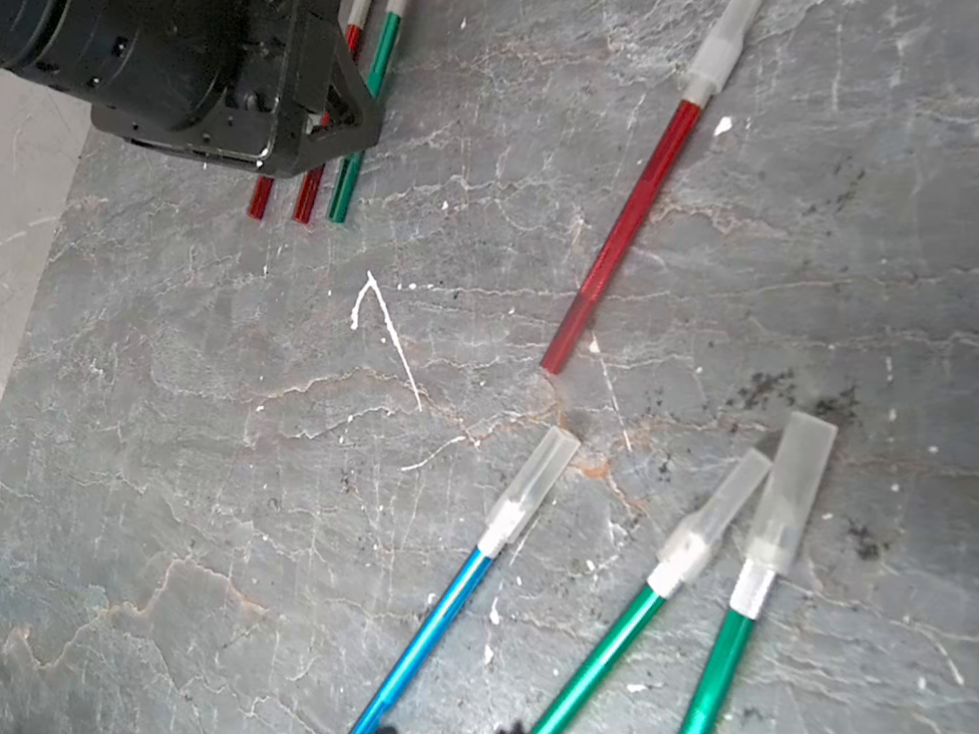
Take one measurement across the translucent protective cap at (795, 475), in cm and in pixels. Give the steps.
True span ≈ 4.0 cm
Opposite edges: (763, 567), (815, 419)
Apparent span = √((815 − 763)² + (567 − 419)²) = 157 px
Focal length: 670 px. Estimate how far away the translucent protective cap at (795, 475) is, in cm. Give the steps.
Distance = focal length × true span ÷ apparent span = 670 × 4.0 ÷ 157 = 17.1 cm
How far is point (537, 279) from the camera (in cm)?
25.0
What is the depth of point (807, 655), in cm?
17.8
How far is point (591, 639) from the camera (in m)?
0.213
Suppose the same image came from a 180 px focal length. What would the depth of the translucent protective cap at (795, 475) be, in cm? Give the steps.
Distance = focal length × true span ÷ apparent span = 180 × 4.0 ÷ 157 = 4.6 cm
